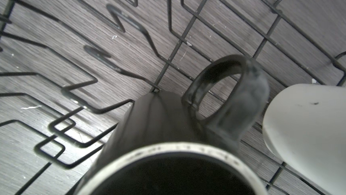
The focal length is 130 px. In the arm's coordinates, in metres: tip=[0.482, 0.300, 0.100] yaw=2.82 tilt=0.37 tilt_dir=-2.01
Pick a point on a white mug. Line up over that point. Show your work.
White mug: pixel (314, 129)
Where the gripper would land: (161, 128)
Offset right in the picture ≈ 0.120 m
Offset up in the picture ≈ 0.021 m
Picture right, in the arm's axes = (cos(yaw), sin(yaw)) = (cos(2.82), sin(2.82)) = (-0.949, 0.316)
Picture up, in the arm's axes = (-sin(yaw), cos(yaw)) = (-0.316, -0.949)
Move = offset right × picture right + offset up × picture up = 0.120 × (-0.949, 0.316) + 0.021 × (-0.316, -0.949) = (-0.121, 0.018) m
Goal = tip + move = (0.482, 0.300) + (-0.121, 0.018) = (0.361, 0.318) m
Length of the move = √((-0.121)² + 0.018²) = 0.122 m
Lined up before the move (within 0.02 m)? 0.122 ≥ 0.02, so no
